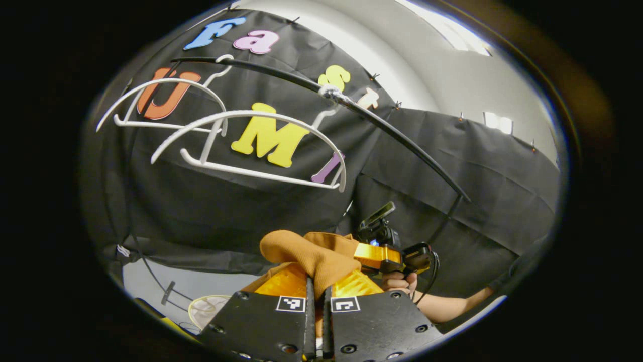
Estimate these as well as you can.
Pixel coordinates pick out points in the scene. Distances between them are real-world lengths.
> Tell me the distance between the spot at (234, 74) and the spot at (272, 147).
Approx. 457 millimeters
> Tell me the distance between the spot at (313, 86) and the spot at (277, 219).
Approx. 866 millimeters
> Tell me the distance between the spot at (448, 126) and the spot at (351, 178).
Approx. 767 millimeters
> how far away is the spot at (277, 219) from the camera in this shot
Approx. 921 millimeters
